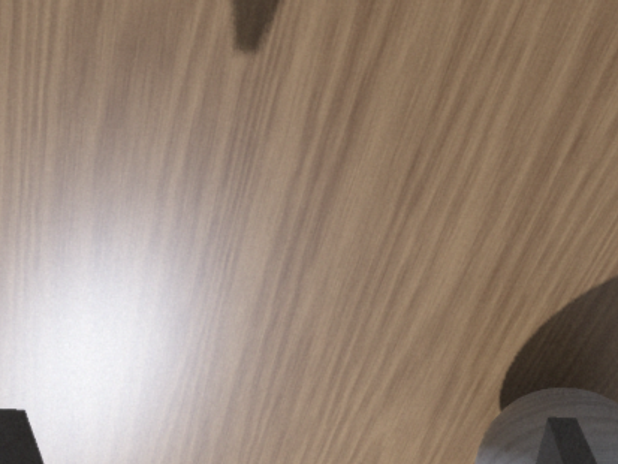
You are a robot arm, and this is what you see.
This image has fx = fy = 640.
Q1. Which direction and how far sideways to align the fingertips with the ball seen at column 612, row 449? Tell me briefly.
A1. Something like 3.3 inches right.

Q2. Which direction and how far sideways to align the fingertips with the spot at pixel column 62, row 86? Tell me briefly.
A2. Something like 2.3 inches left.

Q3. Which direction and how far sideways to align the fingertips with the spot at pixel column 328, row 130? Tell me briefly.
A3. Something like 0.2 inches right.

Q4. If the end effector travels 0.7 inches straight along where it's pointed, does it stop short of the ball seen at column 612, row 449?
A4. Yes

